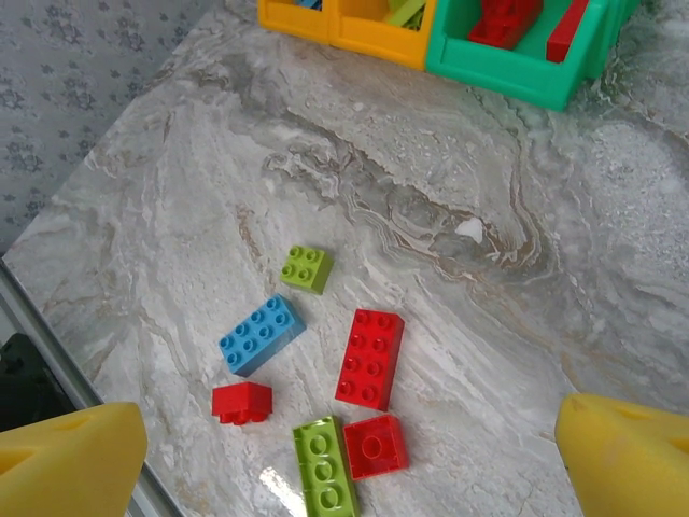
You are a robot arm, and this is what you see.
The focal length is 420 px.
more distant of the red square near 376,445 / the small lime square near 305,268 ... small lime square
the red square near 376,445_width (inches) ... 1.4
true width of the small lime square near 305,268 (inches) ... 1.4
